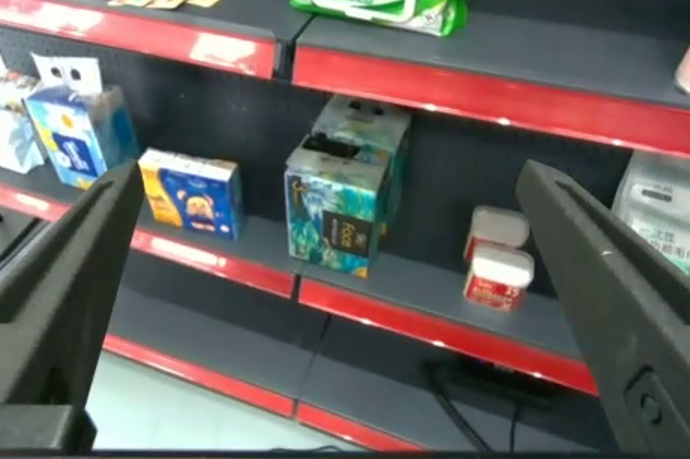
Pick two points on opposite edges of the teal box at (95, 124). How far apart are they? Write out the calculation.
Actual size ≈ 15.5 cm
Endpoints: (45, 146), (126, 111)
Apparent size = √((126 − 45)² + (146 − 111)²) = 88 px
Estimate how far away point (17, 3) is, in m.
0.604
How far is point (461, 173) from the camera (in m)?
0.872
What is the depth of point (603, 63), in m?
0.472
